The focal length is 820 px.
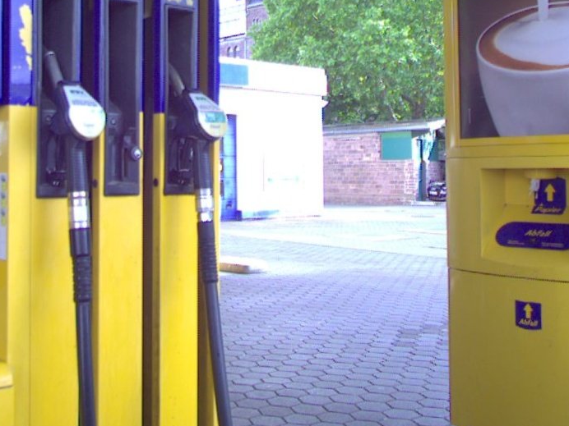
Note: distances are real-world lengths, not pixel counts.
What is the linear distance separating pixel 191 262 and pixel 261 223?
11410 mm

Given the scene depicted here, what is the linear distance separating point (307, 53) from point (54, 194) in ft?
63.8

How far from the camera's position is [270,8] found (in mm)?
43837

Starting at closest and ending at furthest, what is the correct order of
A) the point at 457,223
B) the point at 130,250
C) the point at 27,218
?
1. the point at 457,223
2. the point at 130,250
3. the point at 27,218

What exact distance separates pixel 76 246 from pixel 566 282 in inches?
323

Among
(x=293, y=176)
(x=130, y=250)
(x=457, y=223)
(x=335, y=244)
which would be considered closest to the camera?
(x=457, y=223)

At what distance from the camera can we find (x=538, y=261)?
48.0 ft

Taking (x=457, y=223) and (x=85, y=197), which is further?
(x=85, y=197)

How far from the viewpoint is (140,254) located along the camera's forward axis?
33.9 ft

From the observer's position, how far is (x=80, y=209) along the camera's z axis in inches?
768

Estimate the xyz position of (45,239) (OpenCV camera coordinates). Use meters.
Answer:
(-5.06, 0.56, 16.92)

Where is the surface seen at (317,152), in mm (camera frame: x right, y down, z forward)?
(993, -1854, 25923)

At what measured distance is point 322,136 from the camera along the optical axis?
85.4ft

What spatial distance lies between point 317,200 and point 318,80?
12.0 ft

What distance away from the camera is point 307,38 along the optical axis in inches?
1471

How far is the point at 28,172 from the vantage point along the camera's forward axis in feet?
69.3

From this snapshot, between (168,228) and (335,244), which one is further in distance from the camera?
(335,244)

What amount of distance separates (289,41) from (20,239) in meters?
28.8

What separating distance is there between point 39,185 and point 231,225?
517cm

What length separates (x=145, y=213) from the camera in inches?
408

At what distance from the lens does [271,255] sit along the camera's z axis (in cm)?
1384

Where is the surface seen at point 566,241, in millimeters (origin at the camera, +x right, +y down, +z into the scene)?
(5975, 539, 18781)

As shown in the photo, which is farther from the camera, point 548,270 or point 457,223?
point 548,270
